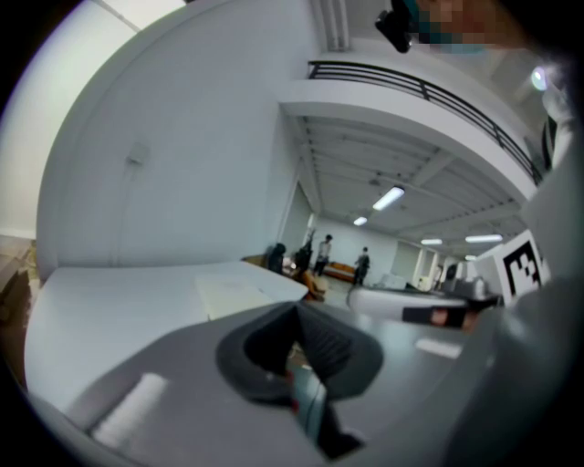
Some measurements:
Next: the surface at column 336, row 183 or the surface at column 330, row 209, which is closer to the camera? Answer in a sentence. The surface at column 336, row 183 sits closer.
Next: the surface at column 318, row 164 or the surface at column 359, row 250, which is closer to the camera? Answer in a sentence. The surface at column 318, row 164 sits closer.
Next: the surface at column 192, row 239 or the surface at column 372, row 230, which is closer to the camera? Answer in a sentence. The surface at column 192, row 239 sits closer.
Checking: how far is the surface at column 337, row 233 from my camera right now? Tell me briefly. 5.53 m, roughly.
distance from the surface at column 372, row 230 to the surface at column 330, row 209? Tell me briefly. Close to 2.07 m.
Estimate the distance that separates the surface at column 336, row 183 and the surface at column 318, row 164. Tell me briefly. Best guess: 0.81 m.
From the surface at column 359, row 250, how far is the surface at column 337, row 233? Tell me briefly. Estimated: 1.20 m.
